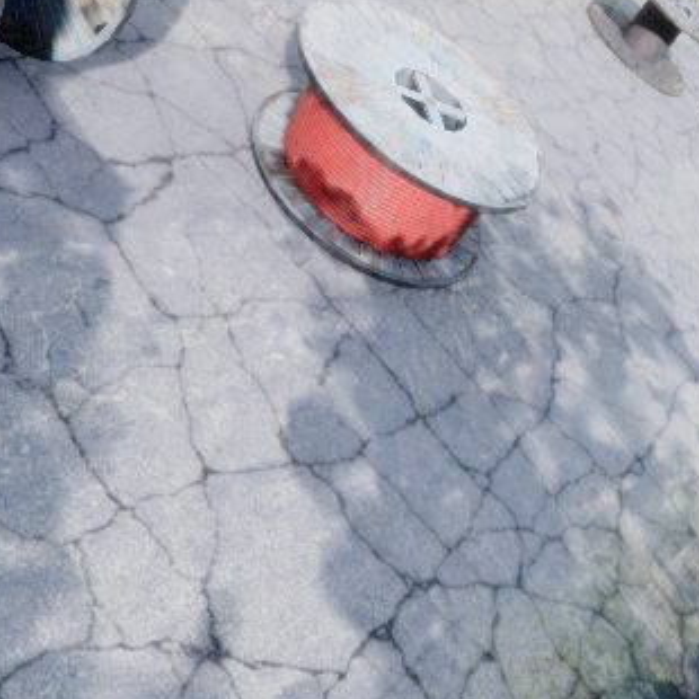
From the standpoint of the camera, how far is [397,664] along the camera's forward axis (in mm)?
3600

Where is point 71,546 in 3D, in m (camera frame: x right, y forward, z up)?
(-1.23, 3.24, -0.89)

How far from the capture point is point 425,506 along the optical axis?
4.31 meters

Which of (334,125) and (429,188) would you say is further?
(334,125)

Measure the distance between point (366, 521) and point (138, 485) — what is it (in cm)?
126

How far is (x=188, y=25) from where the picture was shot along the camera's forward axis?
6.07m

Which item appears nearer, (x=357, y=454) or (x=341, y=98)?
(x=357, y=454)

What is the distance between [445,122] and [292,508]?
340cm

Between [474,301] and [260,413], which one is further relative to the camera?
[474,301]

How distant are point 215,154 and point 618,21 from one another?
9.83 meters

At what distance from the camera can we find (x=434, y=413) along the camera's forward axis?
4823mm

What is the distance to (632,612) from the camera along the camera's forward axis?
15.1 ft

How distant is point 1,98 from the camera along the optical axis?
4.66 meters

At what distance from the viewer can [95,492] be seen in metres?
3.44

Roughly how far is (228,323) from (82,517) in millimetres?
1518

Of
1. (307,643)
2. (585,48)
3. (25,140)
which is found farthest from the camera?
(585,48)

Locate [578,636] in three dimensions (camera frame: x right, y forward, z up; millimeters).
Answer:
(1436, 4258, -1806)

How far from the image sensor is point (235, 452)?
392cm

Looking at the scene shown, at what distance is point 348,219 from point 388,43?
138 centimetres

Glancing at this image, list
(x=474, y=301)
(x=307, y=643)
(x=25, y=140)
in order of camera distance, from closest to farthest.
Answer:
(x=307, y=643), (x=25, y=140), (x=474, y=301)

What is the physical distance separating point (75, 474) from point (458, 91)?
13.3 feet

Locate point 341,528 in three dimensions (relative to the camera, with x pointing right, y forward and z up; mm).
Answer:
(-36, 3937, -1007)

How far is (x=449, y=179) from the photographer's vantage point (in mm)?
4891
